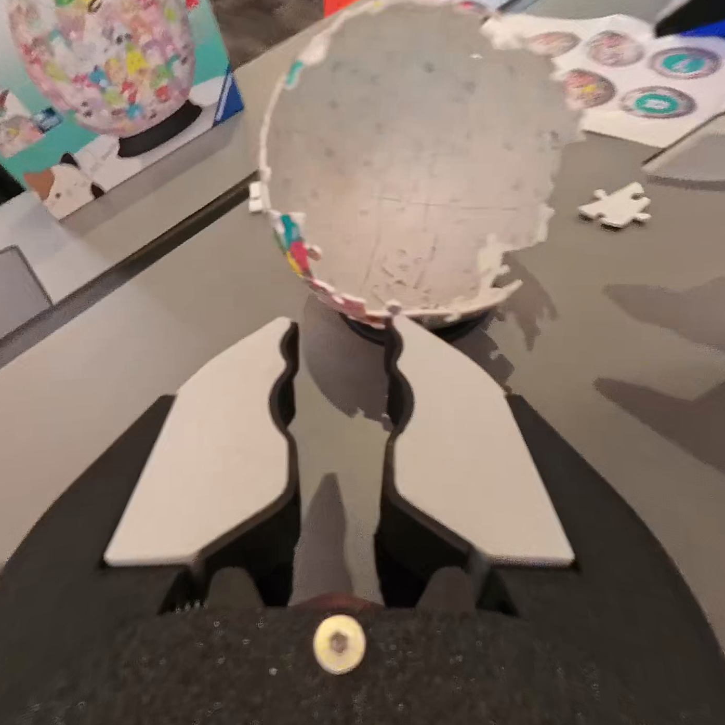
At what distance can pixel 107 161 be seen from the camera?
0.320 meters

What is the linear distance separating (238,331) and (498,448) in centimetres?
19.4

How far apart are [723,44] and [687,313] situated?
10.42 inches

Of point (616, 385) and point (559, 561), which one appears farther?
point (616, 385)

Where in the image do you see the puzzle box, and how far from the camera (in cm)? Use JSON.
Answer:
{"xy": [63, 32], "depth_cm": 25.9}

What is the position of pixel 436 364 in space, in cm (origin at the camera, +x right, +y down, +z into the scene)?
(1.8, 0.0, 10.4)

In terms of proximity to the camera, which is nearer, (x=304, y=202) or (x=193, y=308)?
(x=304, y=202)

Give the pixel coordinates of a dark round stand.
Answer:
(365, 329)

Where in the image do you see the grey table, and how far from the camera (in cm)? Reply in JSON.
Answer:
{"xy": [74, 394], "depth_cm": 23.5}

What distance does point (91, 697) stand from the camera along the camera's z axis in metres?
0.044

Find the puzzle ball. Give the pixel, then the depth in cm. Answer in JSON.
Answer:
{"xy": [409, 178], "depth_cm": 17.8}

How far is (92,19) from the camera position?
0.264 metres

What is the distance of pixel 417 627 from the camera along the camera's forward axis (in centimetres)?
5.2

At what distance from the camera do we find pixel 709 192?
9.80 inches

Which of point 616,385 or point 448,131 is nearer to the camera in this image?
point 448,131

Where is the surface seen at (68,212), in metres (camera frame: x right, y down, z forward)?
(-0.236, -0.121, 0.322)

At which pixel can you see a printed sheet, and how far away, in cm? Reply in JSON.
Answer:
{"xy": [641, 80], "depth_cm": 31.1}

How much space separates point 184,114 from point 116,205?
3.79 inches

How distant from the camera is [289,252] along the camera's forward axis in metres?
0.165

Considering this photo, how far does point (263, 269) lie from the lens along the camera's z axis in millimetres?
266

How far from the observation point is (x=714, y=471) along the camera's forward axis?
6.93 inches

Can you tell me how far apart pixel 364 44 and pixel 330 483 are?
0.175 m
